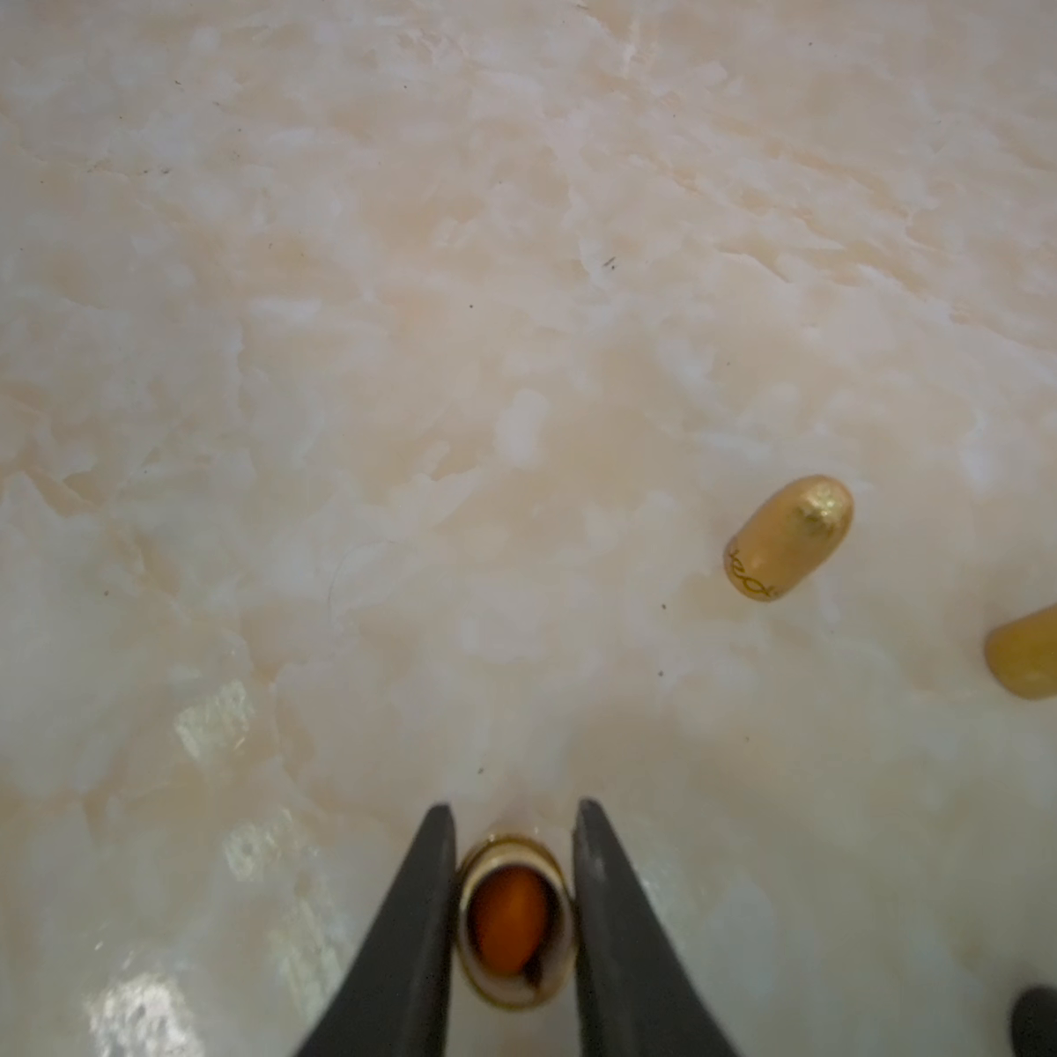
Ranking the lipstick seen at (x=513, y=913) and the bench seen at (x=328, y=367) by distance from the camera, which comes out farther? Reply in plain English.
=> The bench is more distant.
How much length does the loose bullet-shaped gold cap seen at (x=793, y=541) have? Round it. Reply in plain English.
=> I'd guess 4 centimeters.
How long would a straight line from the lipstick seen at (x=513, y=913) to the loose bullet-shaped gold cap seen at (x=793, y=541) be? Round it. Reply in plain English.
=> Estimated: 9 centimeters.
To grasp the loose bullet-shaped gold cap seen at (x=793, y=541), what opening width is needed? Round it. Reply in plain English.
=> Close to 2 centimeters.
